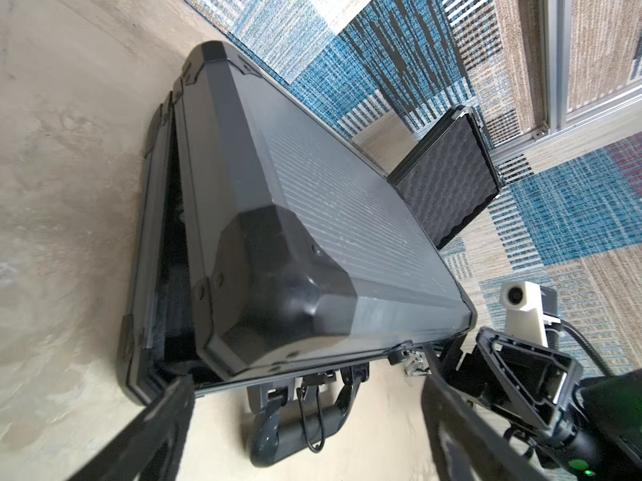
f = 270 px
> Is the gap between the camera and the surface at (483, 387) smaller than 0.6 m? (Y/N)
Y.
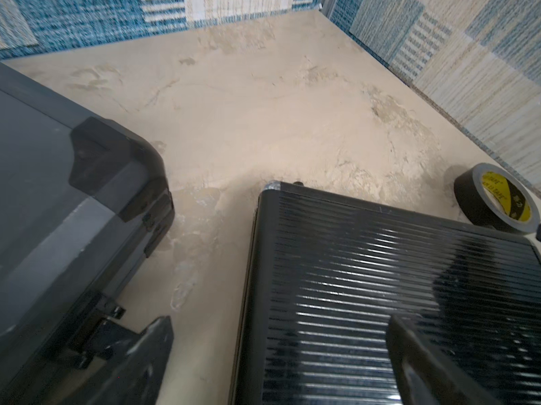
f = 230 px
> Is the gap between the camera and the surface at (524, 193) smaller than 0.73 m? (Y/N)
Y.
